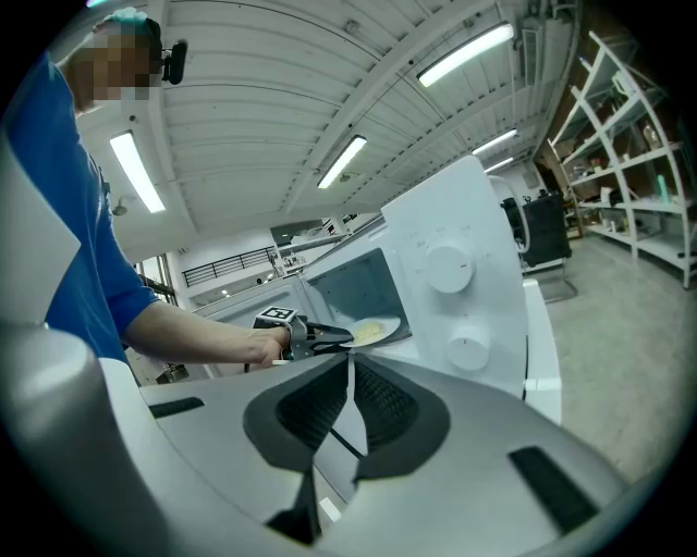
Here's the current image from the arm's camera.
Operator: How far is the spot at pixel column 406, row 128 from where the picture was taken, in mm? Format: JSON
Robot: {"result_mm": 2164}
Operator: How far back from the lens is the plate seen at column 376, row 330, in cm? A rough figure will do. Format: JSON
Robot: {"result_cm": 35}
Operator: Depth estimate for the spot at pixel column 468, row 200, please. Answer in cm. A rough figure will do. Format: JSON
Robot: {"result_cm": 9}
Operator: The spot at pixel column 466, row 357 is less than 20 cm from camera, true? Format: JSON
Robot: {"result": true}
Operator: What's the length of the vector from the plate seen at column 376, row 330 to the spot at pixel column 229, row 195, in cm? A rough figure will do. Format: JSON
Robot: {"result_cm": 315}
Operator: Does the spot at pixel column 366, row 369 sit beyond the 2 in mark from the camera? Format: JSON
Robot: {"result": true}
